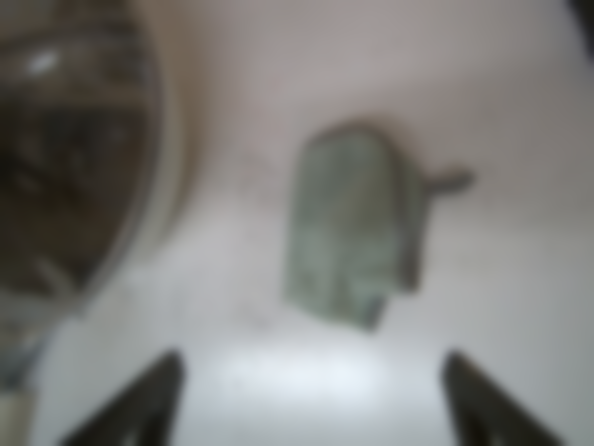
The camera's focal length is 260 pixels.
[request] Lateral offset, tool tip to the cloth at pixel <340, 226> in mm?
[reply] right by 23
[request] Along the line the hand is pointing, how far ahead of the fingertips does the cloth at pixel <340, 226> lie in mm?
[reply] 125
